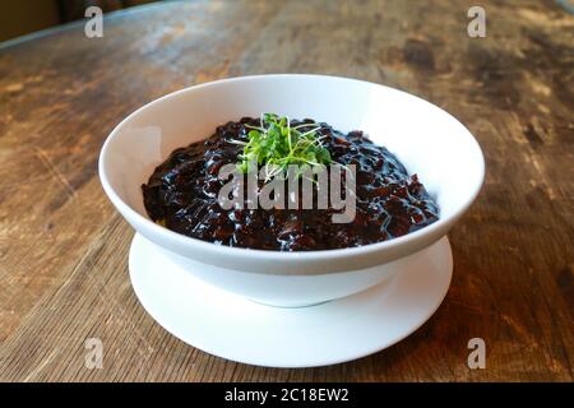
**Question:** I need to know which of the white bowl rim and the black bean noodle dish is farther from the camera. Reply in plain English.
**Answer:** The black bean noodle dish is further.

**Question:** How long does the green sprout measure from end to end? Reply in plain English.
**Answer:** Somewhere around 53 mm.

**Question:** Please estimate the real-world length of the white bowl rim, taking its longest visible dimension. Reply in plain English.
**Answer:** I'd put the white bowl rim at 178 mm.

